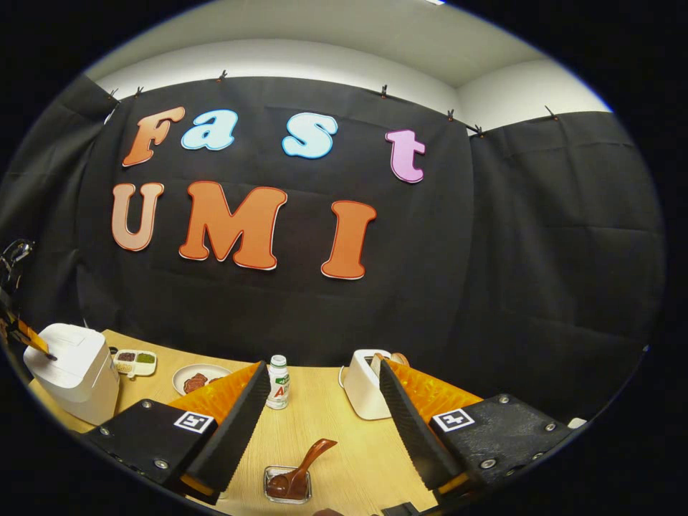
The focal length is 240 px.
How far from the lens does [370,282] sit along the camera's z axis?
80.9 cm

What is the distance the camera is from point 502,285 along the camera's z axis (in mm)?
707

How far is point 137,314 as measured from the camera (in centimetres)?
61.3

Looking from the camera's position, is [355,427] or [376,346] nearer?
[355,427]

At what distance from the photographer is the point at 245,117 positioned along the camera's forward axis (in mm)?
653

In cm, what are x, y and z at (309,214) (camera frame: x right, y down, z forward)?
(-11.2, -16.4, 74.3)

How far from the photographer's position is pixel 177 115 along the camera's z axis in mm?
568

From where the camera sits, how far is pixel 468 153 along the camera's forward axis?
871mm

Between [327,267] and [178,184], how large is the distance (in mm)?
648

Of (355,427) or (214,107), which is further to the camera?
(214,107)

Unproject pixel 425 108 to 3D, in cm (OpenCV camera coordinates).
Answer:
(41.2, -80.9, 82.3)

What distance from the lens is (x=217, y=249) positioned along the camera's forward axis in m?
0.679

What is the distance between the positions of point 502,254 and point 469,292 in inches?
9.07

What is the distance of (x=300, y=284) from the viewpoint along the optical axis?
754 millimetres

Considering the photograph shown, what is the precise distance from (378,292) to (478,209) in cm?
59.9

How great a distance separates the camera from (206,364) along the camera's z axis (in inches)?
21.43

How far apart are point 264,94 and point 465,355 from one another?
1464mm

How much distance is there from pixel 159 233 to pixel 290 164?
556 millimetres

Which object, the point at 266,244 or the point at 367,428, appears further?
the point at 266,244

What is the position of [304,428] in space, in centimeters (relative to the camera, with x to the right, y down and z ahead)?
(-8.2, 45.9, 39.3)

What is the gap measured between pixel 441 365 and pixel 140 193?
1.506 m
